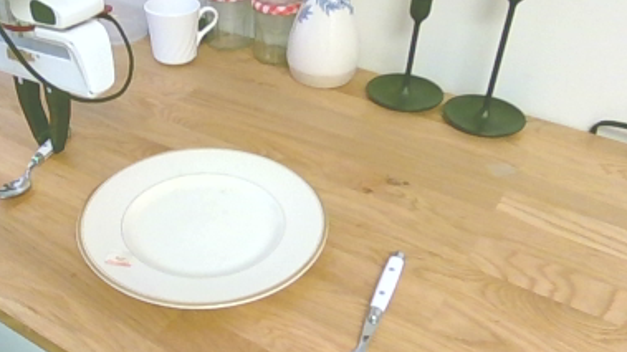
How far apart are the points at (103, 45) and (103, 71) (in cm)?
2.7
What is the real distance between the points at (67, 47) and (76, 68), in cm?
2.4
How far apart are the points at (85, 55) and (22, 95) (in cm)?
14.6
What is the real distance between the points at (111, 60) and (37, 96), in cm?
13.2
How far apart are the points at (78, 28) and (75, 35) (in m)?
0.01
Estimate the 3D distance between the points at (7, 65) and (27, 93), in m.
0.04
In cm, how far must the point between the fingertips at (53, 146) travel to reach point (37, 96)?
6.5
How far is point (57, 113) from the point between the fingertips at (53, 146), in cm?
6.5
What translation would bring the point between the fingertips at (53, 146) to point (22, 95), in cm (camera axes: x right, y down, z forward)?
-2.8, -5.7, -3.5
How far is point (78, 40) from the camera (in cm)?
65.5
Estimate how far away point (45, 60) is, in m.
0.70
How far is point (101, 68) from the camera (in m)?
0.68
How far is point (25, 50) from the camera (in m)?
0.71
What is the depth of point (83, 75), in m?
0.68
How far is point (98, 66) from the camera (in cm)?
68.0
